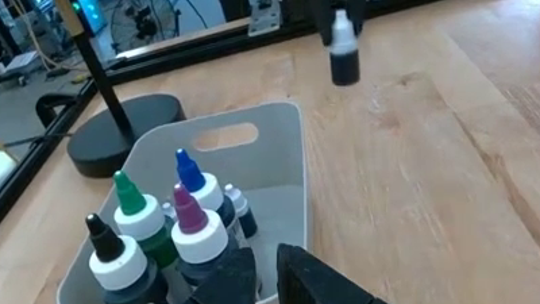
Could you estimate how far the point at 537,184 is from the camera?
33 cm
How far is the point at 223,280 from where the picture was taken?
8 cm
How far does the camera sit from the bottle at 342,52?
29 cm
